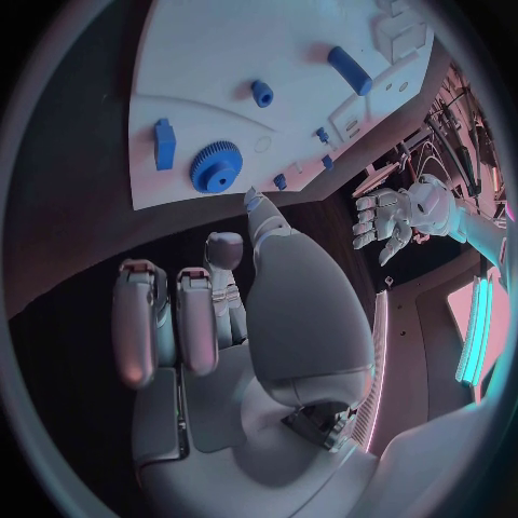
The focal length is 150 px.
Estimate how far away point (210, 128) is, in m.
0.105
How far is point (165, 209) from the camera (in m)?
0.174
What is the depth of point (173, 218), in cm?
20.0
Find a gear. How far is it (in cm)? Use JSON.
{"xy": [216, 166], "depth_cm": 13.1}
